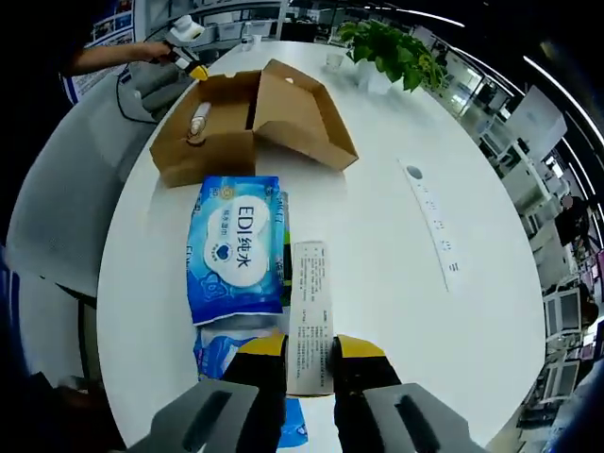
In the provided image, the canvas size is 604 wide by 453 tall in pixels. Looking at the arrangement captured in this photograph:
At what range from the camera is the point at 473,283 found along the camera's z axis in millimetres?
282

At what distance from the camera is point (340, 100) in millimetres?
459

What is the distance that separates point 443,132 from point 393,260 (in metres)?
0.621

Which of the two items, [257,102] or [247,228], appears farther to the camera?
[257,102]

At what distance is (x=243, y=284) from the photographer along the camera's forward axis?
0.192 meters

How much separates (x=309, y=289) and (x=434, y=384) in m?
0.267

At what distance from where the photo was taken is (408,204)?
32.4 cm

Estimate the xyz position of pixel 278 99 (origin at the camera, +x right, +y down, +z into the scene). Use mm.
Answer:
(-58, -259, 291)

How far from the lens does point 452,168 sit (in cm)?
42.6

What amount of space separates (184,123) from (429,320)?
0.544 meters

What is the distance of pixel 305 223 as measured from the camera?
0.272 meters

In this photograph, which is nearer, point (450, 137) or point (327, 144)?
point (327, 144)

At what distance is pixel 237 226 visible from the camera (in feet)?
0.703

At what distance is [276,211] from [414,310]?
0.228 m

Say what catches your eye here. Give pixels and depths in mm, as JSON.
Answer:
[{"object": "table", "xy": [396, 245], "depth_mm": 282}]

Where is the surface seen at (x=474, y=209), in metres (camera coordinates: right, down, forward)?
(0.410, -0.084, 0.374)

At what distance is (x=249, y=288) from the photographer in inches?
7.51

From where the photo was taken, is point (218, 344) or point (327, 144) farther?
point (327, 144)
